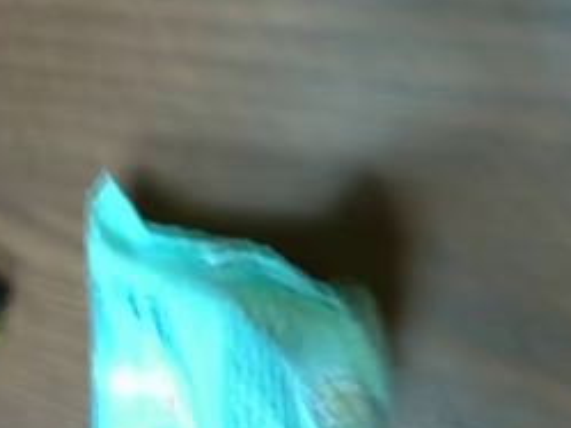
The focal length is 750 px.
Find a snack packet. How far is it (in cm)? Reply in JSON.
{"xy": [239, 346], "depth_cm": 15.6}
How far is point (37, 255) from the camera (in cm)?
20.3
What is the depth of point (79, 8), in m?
0.185
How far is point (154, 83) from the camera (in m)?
0.185
